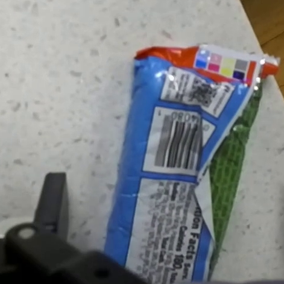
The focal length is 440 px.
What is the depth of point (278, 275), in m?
0.196
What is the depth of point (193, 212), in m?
0.162
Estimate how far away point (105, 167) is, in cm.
17.3
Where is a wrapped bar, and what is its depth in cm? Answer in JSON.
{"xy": [175, 173], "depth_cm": 15.7}
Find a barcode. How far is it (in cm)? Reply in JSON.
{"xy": [178, 139], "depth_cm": 15.3}
